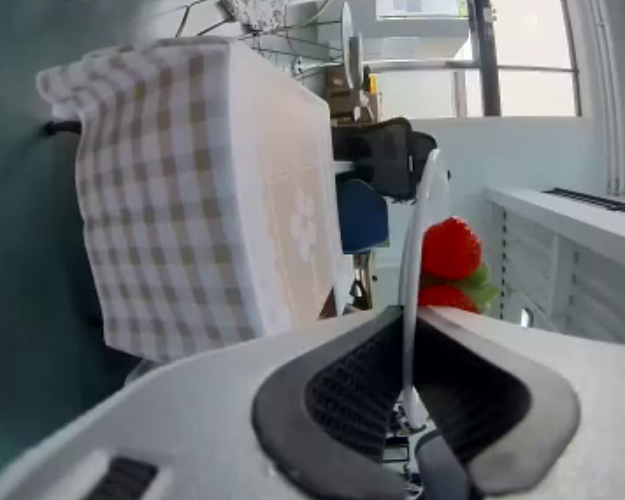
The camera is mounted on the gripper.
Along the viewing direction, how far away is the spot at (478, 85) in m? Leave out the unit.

3.25

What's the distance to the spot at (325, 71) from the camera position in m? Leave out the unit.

3.15

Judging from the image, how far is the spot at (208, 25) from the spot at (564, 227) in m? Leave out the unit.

2.92

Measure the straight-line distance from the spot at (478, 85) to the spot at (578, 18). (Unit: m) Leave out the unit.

2.53

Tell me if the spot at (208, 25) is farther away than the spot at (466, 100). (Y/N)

N

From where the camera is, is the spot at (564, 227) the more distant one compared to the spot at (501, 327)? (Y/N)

Y

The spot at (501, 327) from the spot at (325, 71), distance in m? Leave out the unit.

3.93

